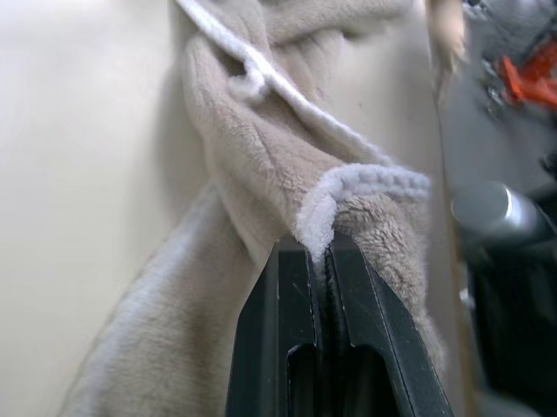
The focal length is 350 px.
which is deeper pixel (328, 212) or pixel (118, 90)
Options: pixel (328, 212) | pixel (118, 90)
pixel (118, 90)
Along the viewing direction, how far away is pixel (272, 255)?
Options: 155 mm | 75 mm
75 mm
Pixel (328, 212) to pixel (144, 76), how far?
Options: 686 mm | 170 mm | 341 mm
170 mm
